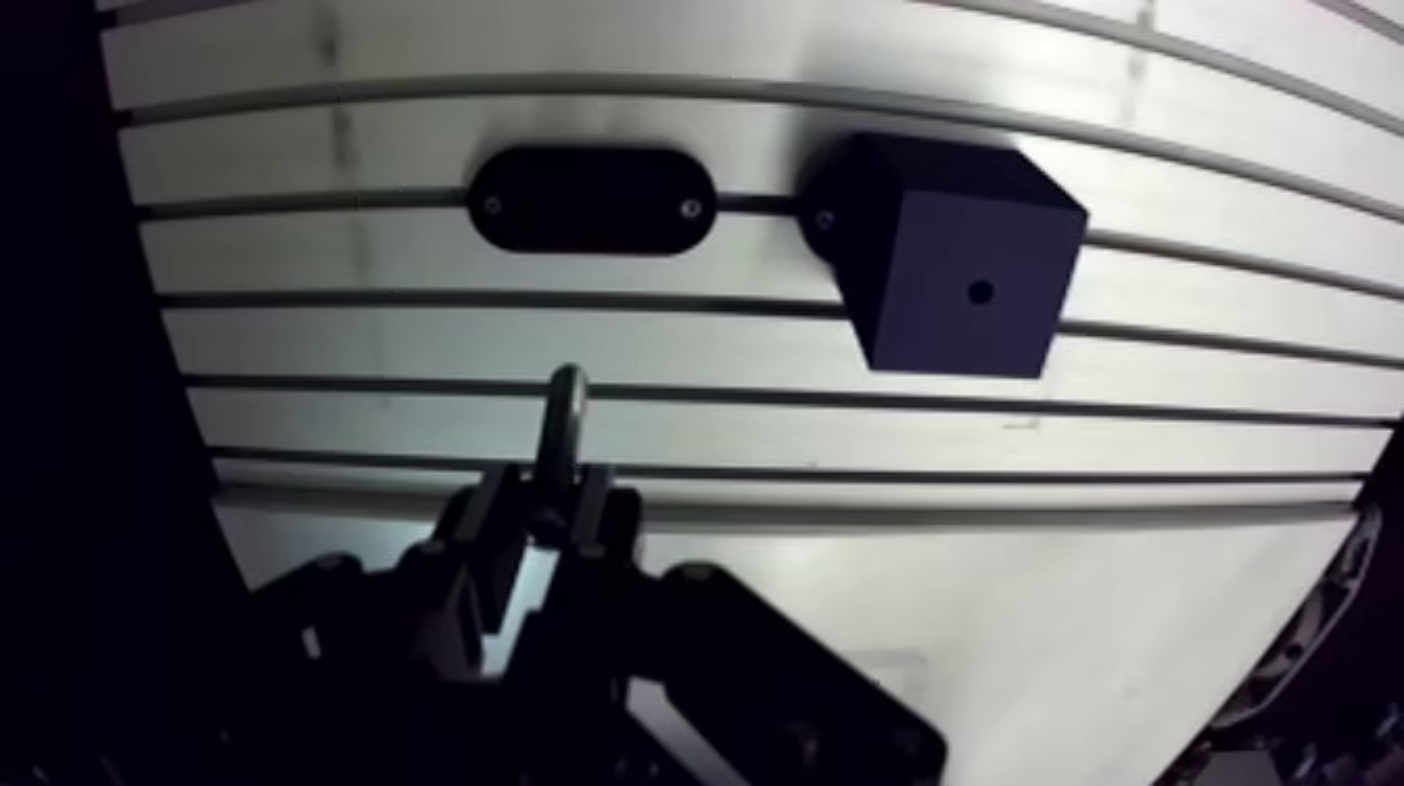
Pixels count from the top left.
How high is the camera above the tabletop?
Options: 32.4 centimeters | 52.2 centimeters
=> 32.4 centimeters
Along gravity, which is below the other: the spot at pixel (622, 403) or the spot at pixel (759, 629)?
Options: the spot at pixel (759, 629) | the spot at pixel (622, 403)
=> the spot at pixel (622, 403)
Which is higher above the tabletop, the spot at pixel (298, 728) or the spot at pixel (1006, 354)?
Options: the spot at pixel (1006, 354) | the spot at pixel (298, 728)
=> the spot at pixel (298, 728)
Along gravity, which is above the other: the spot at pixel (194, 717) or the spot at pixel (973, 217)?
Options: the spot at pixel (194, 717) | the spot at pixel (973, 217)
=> the spot at pixel (194, 717)
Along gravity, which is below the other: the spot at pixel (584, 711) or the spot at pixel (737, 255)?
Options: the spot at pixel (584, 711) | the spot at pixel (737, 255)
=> the spot at pixel (737, 255)
